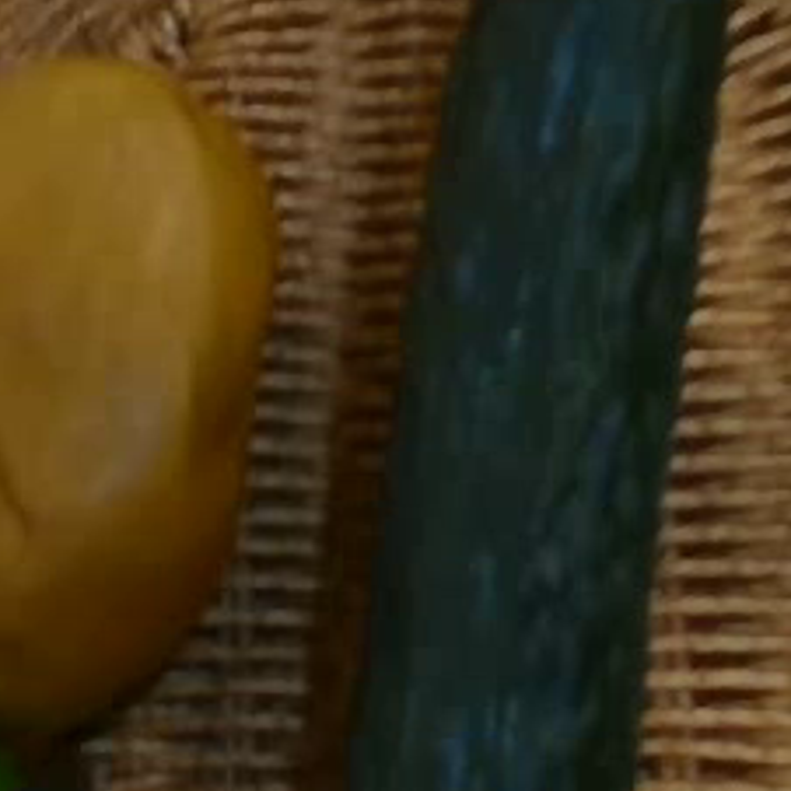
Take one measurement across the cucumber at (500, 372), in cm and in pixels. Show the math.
Actual span ≈ 3.2 cm
Endpoints: (403, 361), (678, 393)
Span in pixels = √((678 - 403)² + (393 - 361)²) = 277 px
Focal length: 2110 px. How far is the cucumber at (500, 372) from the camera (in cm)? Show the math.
Depth = focal length × actual span / span in pixels = 2110 × 3.2 / 277 = 24.4 cm
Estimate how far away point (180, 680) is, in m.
0.30
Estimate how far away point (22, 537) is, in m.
0.26
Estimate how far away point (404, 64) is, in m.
0.33
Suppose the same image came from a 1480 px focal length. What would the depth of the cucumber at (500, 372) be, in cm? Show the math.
Depth = focal length × actual span / span in pixels = 1480 × 3.2 / 277 = 17.1 cm
